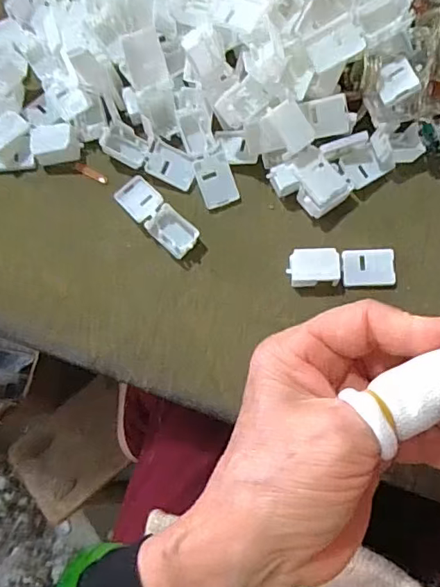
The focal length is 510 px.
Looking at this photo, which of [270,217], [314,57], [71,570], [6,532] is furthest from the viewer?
[6,532]

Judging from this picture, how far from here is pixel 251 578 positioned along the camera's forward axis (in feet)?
0.608

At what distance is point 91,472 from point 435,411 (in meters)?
0.643

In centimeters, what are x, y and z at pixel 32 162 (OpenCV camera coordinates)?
(-10.8, -7.6, 29.9)

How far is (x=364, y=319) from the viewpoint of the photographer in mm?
198

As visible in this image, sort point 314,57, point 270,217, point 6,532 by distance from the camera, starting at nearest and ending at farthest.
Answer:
point 314,57
point 270,217
point 6,532

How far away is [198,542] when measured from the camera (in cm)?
19.0

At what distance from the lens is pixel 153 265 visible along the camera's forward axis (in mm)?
284

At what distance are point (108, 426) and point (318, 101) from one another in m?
0.598

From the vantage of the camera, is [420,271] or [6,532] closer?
[420,271]

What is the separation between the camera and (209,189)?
0.286 m

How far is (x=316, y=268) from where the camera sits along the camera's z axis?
0.867ft

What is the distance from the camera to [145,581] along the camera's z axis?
19.9cm

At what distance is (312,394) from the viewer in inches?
7.63

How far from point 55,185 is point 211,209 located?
0.093 meters

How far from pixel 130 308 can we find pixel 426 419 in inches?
6.33

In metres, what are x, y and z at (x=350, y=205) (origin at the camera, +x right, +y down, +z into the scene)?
(0.072, -0.048, 0.282)

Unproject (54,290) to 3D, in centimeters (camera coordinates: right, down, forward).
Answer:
(-9.1, -0.1, 28.3)

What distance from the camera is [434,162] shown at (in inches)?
11.19

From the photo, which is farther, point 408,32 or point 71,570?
point 408,32

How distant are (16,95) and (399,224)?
228mm

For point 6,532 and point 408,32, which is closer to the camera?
point 408,32

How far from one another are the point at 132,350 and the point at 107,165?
108 millimetres
